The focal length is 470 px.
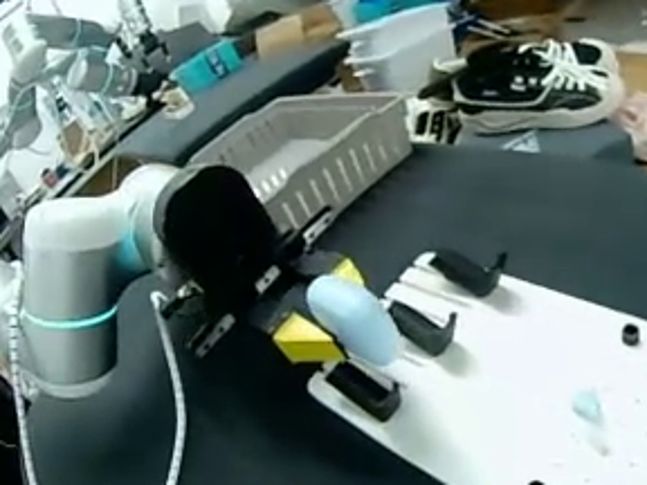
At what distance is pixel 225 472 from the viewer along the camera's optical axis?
347 millimetres

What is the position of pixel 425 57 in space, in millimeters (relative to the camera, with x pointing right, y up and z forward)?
(359, 758, 1793)

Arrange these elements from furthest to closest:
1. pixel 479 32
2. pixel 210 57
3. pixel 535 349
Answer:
pixel 479 32, pixel 210 57, pixel 535 349

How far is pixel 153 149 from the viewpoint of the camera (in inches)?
61.16

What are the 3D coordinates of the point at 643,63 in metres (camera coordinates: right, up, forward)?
(0.841, 0.562, 1.061)

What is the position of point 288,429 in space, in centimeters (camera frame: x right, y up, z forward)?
(-3.3, -14.1, 34.7)

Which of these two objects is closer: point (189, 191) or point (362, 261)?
point (189, 191)

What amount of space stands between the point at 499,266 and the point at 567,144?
0.49 m

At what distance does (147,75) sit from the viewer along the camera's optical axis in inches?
57.30

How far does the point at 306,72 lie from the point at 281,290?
1.29m

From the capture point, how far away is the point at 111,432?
0.47 metres

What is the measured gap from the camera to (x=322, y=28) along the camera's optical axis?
90.12 inches

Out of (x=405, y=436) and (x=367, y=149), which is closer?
(x=405, y=436)

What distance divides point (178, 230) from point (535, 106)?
638 mm

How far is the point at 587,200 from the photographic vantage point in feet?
1.25

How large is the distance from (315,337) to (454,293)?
0.15 m

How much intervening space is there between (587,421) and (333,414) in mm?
184

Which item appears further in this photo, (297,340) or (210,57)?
(210,57)

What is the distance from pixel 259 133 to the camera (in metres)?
0.81

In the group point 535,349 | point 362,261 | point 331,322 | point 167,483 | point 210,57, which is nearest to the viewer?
point 331,322

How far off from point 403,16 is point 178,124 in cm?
91.7

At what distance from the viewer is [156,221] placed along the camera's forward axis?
12.06 inches

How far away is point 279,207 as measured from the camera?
506mm
